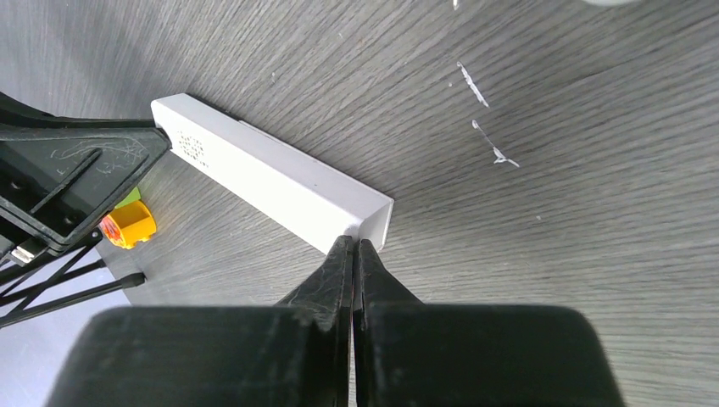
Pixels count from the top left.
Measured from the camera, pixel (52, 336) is 63 centimetres away.
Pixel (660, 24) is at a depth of 8 centimetres.
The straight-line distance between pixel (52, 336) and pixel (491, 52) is 82 centimetres.
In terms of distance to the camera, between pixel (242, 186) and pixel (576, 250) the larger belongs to pixel (242, 186).
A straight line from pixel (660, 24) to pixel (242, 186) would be 16 centimetres long.
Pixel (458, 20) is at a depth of 11 centimetres.
